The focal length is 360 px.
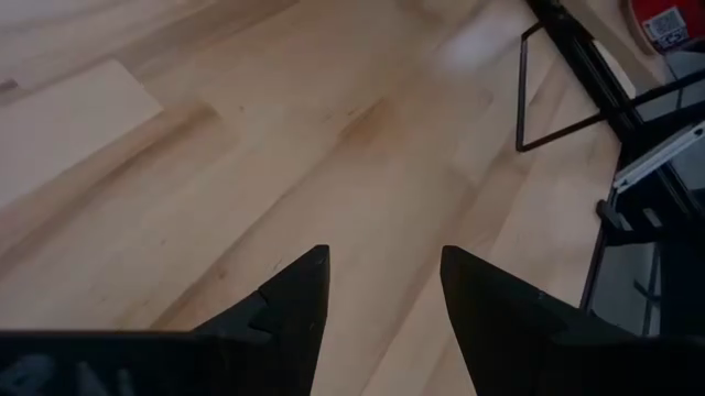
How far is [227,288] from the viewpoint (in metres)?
0.223

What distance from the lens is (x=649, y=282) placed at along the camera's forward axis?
2454 mm

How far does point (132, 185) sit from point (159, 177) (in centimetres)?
1.5

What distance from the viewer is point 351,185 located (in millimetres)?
291

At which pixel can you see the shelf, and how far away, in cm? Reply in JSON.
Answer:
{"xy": [584, 57], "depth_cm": 56.1}

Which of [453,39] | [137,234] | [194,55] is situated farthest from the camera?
[453,39]

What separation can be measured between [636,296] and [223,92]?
2.903m

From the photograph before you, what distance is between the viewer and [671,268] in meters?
2.490

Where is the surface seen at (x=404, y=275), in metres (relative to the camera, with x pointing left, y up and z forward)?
(-0.042, -0.062, 0.297)

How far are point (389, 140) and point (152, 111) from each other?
18.8cm

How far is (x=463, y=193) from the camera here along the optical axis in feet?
1.179

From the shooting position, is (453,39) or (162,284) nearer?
(162,284)

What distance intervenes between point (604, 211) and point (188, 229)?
526mm

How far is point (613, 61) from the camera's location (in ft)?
1.969

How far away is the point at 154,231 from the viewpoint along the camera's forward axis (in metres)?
0.210

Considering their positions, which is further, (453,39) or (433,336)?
(453,39)

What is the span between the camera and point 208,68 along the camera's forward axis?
0.825ft

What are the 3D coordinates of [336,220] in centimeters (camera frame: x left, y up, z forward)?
(1.4, -1.5, 27.6)
